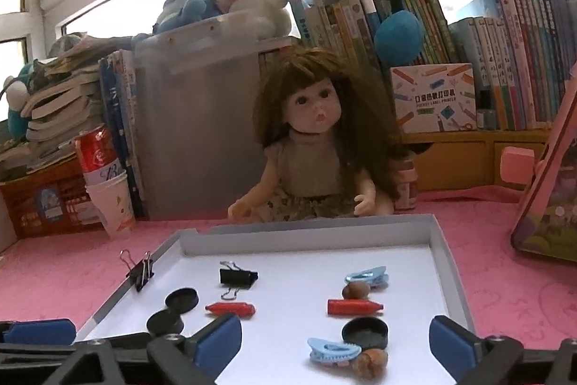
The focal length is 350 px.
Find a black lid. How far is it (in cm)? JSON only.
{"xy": [367, 332], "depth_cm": 25.3}
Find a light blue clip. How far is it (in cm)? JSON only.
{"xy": [325, 351], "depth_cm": 23.2}
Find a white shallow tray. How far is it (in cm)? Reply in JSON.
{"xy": [301, 261], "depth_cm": 36.7}
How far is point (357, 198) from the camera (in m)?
0.379
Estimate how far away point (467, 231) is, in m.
0.391
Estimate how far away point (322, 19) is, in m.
0.469
